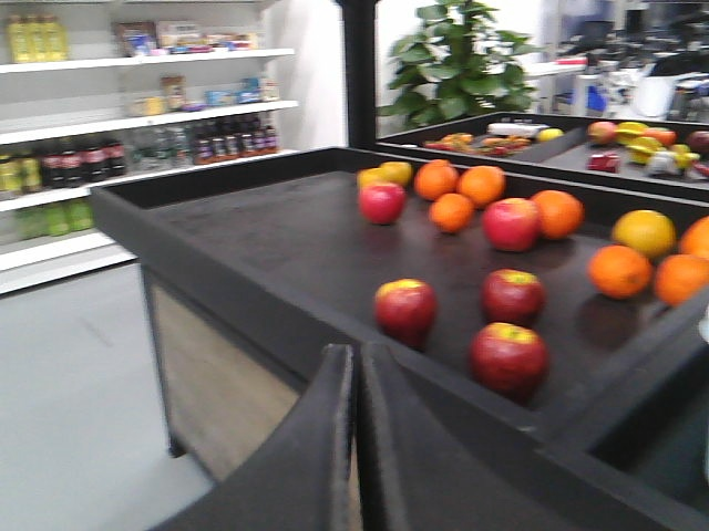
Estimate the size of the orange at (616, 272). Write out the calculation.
True size ≈ 7.0 cm
Endpoints: (600, 290), (637, 252)
Size in pixels = √((637 - 600)² + (290 - 252)²) = 53 px
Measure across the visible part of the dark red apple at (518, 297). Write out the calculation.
True size ≈ 7.4 cm
Endpoints: (480, 292), (544, 301)
Size in pixels = √((544 - 480)² + (301 - 292)²) = 65 px
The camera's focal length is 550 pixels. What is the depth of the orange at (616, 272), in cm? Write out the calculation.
Distance from the camera = focal length · true size / size in pixels = 550 · 7.0 / 53 = 72.6 cm
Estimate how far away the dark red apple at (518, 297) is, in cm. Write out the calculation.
Distance from the camera = focal length · true size / size in pixels = 550 · 7.4 / 65 = 62.6 cm
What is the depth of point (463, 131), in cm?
198.0
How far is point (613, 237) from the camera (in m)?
1.00
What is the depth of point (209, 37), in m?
3.11
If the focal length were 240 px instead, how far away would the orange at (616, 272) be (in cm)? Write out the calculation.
Distance from the camera = focal length · true size / size in pixels = 240 · 7.0 / 53 = 31.7 cm
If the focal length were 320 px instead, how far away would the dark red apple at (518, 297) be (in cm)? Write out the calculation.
Distance from the camera = focal length · true size / size in pixels = 320 · 7.4 / 65 = 36.4 cm
